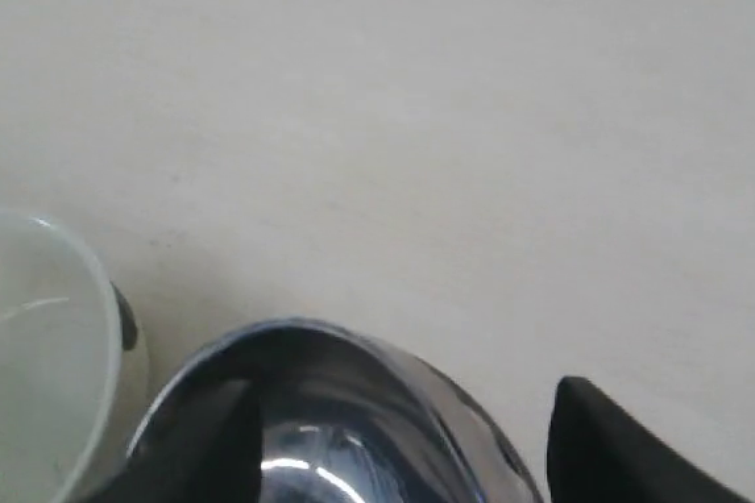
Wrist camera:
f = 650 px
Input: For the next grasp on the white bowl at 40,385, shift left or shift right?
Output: left
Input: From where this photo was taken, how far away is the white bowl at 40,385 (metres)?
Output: 0.279 m
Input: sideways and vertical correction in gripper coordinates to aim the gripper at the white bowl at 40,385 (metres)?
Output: left 0.154 m and down 0.079 m
